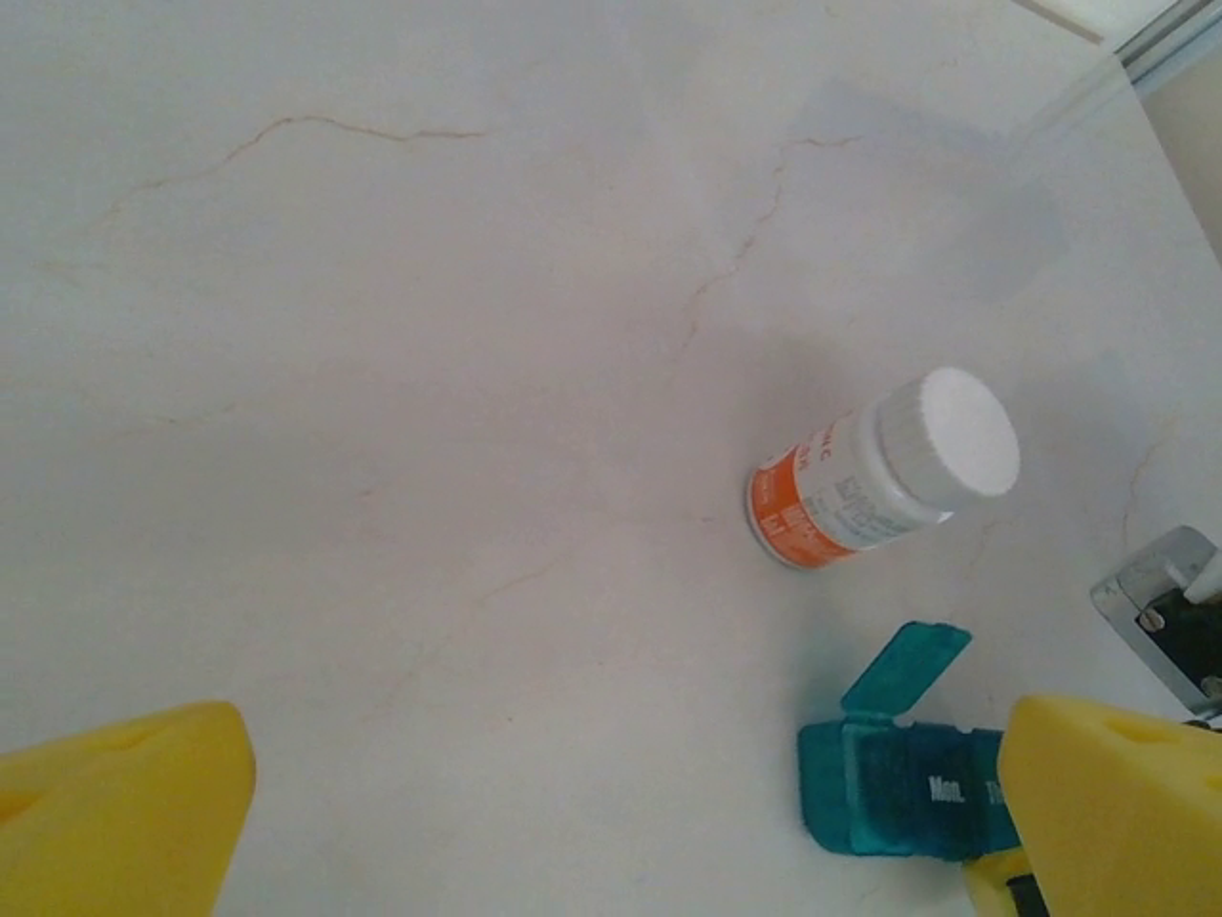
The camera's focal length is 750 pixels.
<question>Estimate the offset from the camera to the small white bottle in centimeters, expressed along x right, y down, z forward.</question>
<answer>8.3, 0.2, 21.5</answer>
